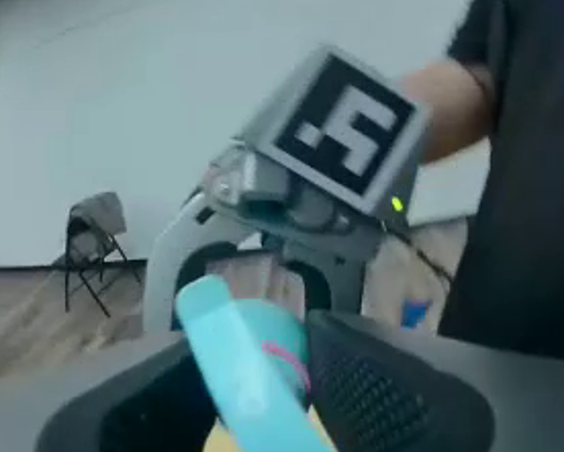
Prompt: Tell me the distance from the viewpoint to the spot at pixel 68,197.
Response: 2.87 m

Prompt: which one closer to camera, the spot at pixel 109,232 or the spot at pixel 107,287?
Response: the spot at pixel 109,232

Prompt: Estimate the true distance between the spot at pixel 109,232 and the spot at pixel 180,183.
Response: 0.78 m

